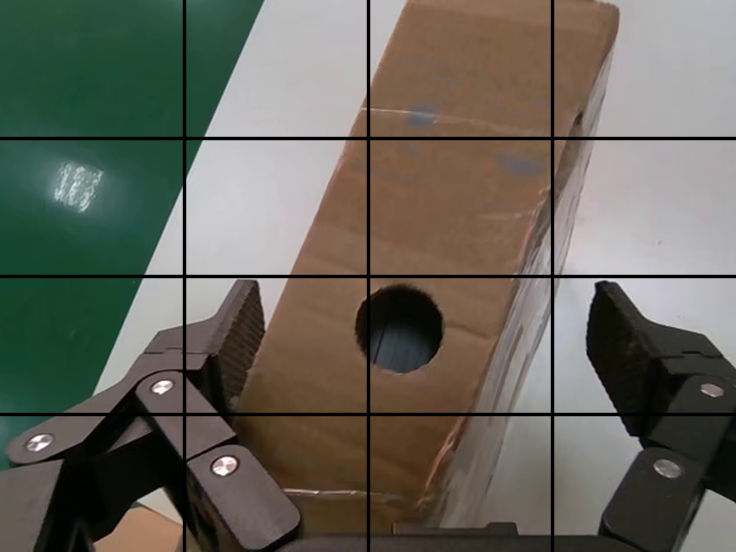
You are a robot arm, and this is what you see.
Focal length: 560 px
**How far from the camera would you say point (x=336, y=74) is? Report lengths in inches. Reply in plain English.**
It's roughly 15.6 inches from the lens.

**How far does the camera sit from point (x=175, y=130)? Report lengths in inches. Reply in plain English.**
Roughly 16.3 inches.

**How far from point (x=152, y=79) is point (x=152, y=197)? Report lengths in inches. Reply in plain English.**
The distance is about 3.6 inches.

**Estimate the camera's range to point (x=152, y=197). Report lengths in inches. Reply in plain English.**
Maybe 16.1 inches.

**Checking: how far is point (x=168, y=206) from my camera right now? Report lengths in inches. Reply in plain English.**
Somewhere near 15.9 inches.

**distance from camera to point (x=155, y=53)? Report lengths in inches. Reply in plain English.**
Approximately 16.8 inches.

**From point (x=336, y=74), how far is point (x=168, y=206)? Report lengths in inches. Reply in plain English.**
Close to 6.0 inches.

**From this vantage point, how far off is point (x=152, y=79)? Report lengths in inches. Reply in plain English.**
Close to 16.6 inches.

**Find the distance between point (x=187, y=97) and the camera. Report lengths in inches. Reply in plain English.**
The depth is 16.4 inches.

